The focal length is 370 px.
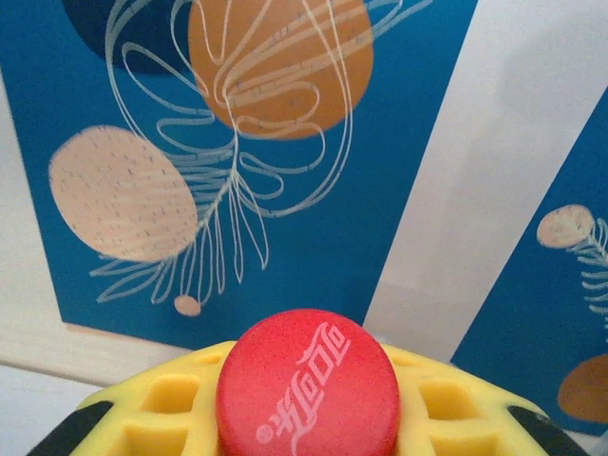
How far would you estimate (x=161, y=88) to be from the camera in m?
0.348

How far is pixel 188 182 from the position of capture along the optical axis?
396 mm

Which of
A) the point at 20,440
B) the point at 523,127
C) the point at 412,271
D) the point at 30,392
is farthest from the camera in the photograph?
the point at 30,392

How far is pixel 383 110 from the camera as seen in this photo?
0.334m

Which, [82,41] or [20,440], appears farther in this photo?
[20,440]

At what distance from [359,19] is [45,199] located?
1.293ft

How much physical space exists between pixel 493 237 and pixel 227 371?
38.2 centimetres

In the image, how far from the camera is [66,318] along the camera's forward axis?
21.08 inches

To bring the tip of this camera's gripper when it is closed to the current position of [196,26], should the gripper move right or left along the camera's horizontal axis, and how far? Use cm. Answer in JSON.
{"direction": "left", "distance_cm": 9.2}

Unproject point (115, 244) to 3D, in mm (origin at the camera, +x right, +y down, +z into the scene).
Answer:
(-228, 20, 453)

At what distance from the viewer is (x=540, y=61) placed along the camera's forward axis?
11.81 inches

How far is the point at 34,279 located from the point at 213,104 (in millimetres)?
368

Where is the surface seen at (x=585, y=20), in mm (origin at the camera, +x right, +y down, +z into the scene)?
(217, -159, 283)

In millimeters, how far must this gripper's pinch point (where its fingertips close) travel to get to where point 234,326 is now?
429

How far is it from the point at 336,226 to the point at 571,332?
30.8 cm

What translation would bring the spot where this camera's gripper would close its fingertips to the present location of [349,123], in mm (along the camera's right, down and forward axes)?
(42, -130, 250)

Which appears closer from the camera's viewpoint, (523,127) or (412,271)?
(523,127)

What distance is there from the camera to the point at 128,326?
0.527m

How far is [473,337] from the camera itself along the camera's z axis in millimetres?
459

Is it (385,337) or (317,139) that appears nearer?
(317,139)

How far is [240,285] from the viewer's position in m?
0.462

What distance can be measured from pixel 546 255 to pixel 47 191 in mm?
553

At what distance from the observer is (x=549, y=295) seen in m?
0.413

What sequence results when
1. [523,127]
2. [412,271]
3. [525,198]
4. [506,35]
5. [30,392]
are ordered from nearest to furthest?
[506,35]
[523,127]
[525,198]
[412,271]
[30,392]

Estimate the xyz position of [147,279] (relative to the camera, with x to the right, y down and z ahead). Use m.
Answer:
(-0.198, 0.066, 0.477)

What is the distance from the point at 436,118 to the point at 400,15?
9.0 centimetres

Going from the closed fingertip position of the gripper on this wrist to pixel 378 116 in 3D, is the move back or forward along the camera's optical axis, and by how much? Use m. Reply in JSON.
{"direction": "forward", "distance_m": 0.243}
